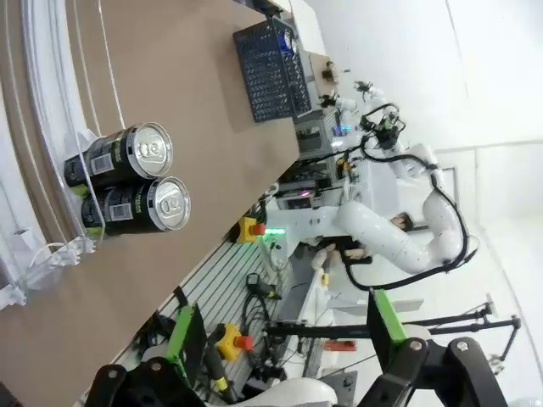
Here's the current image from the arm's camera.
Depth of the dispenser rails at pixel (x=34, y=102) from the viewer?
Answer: I'd say 270 millimetres.
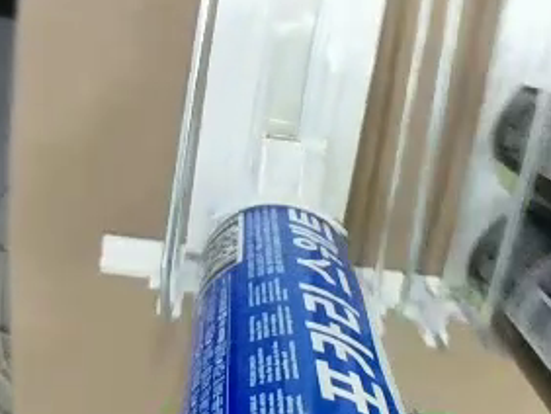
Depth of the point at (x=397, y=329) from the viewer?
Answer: I'd say 324 millimetres.
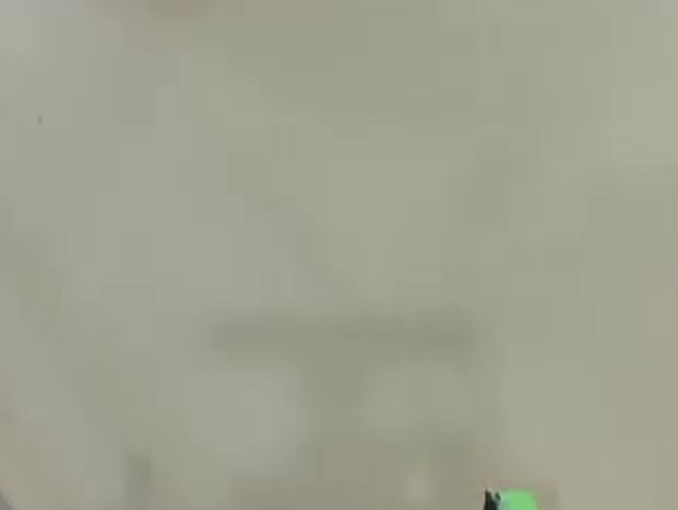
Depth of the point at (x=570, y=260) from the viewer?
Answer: I'd say 249 millimetres.
